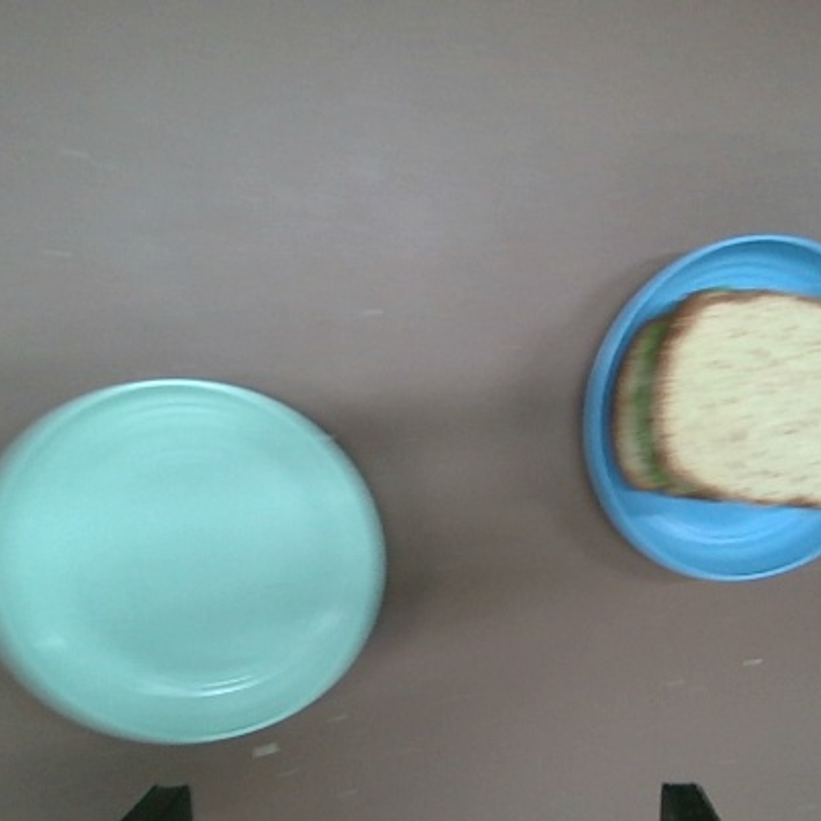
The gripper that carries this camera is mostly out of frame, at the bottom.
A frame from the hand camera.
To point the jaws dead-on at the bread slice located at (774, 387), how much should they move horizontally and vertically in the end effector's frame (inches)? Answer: right by 6.6, up by 3.9
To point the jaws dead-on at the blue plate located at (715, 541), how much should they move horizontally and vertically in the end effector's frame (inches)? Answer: right by 6.1, up by 0.3
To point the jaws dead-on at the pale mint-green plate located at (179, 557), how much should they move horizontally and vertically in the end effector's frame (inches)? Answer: left by 6.0, up by 0.3
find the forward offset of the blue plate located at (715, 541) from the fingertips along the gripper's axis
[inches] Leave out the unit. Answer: 12.8
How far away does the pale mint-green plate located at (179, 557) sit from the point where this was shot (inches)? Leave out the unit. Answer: 16.9
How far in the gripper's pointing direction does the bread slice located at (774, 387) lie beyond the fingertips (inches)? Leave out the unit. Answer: 10.5
